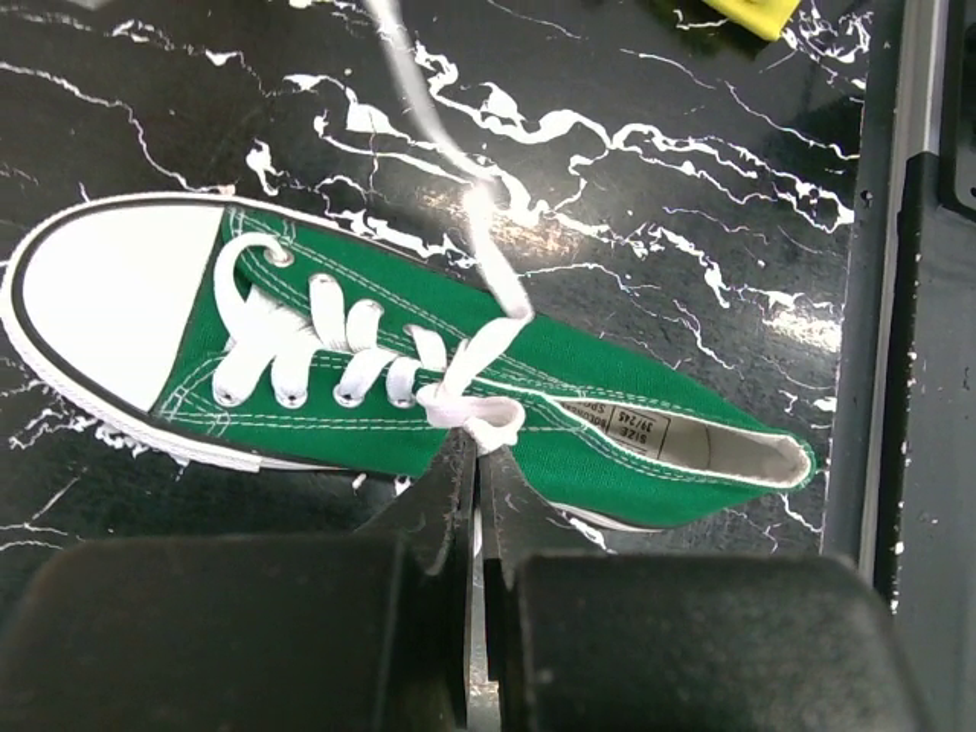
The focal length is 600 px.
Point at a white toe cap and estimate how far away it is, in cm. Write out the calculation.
Pixel: (113, 275)
Opposite edges: (77, 369), (134, 205)
Apparent size = sqrt((134 - 77)^2 + (369 - 205)^2) = 174 px
Physical size ≈ 5.4 cm
Distance = focal length * physical size / apparent size = 600 * 5.4 / 174 = 18.6 cm
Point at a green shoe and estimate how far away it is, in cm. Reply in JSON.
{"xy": [229, 328], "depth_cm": 17.9}
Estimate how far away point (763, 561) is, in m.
0.035
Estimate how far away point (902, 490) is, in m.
0.296
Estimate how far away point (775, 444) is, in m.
0.198
